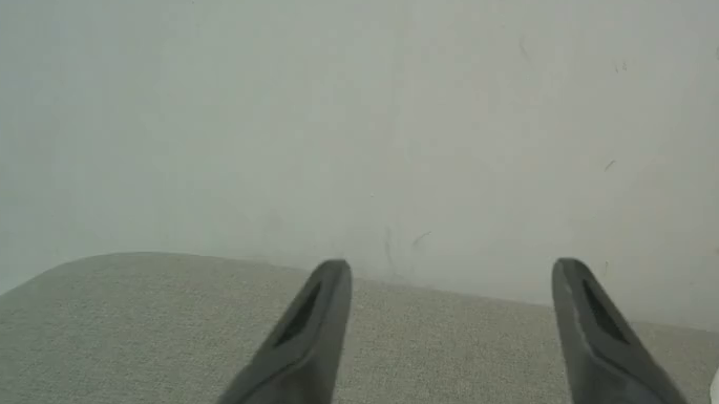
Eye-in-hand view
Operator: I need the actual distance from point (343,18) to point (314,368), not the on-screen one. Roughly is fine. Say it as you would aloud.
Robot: Five hundred two millimetres.
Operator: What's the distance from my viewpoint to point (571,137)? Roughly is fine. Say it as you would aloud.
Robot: Five hundred twenty-five millimetres.
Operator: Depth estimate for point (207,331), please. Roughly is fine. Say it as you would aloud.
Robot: Three hundred ninety-nine millimetres.
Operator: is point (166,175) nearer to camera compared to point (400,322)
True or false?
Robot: False.
